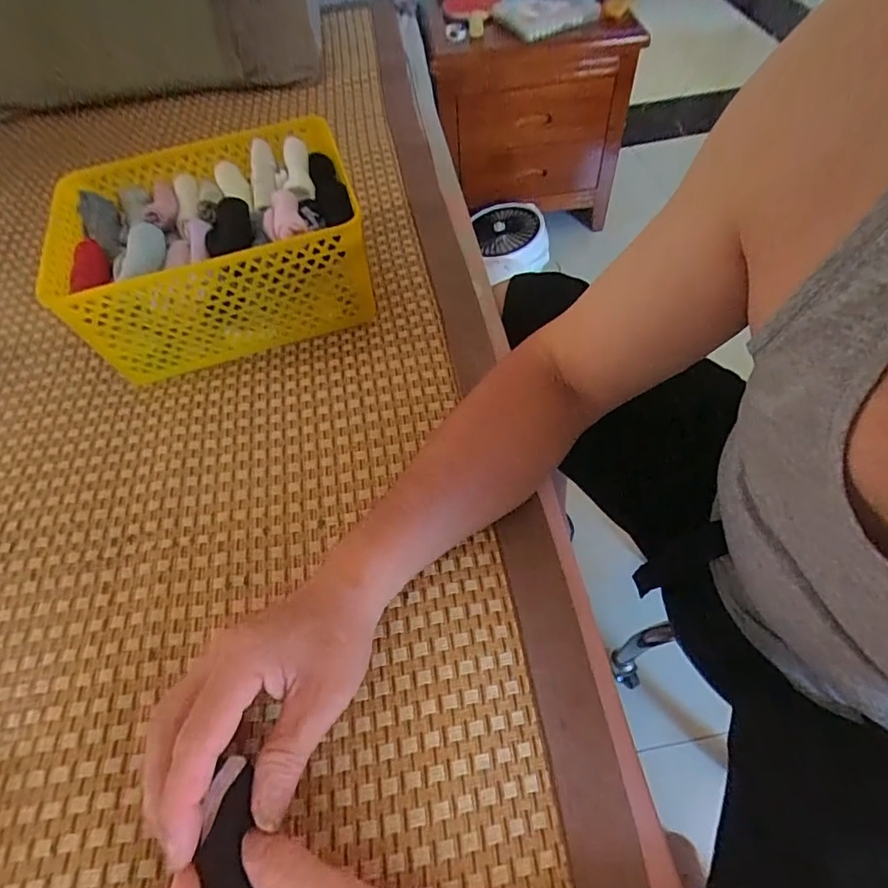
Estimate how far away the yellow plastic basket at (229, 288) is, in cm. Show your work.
Endpoints: (36, 294), (362, 215)
Physical size ≈ 34.6 cm
Size in pixels = √((362 - 36)² + (294 - 215)²) = 335 px
Focal length ≈ 510 px
Depth = focal length · physical size / size in pixels = 510 · 34.6 / 335 = 52.7 cm
